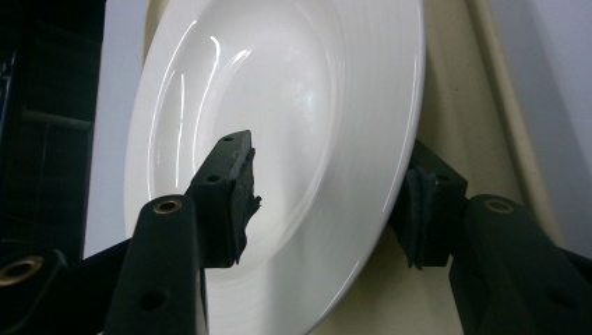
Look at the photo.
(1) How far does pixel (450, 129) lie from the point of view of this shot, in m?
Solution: Estimated at 0.102 metres.
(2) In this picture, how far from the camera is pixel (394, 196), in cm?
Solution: It's about 7.3 centimetres away.
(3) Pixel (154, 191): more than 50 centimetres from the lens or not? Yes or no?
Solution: No.
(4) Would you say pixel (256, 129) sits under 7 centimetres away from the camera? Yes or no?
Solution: No.
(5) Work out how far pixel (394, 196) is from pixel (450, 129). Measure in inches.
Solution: 1.8 inches
